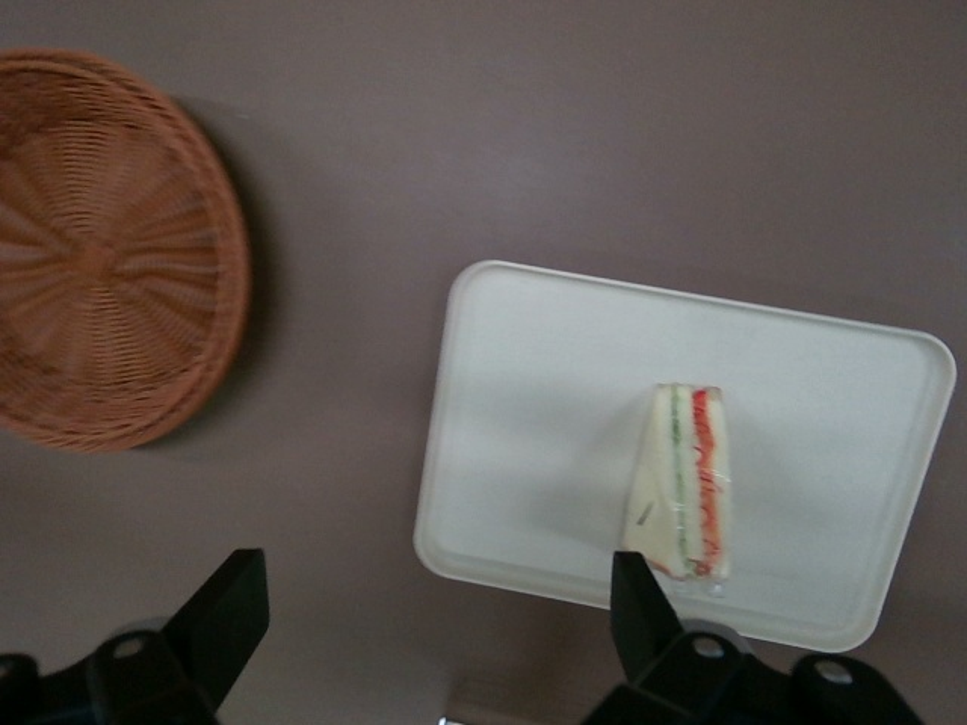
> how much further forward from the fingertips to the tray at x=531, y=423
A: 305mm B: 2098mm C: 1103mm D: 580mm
A
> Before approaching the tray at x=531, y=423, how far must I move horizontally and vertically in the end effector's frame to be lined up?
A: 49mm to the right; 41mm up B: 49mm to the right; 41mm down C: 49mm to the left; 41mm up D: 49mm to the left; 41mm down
B
